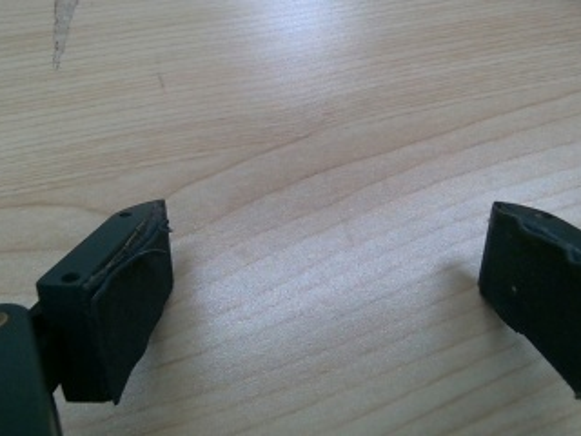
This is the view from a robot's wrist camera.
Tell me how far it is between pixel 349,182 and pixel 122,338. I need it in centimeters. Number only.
7.5

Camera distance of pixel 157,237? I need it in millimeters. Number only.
81

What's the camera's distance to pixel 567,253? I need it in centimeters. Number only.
6.1

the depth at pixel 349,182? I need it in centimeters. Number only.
11.7

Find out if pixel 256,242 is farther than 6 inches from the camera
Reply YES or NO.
NO

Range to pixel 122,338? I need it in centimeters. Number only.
6.6

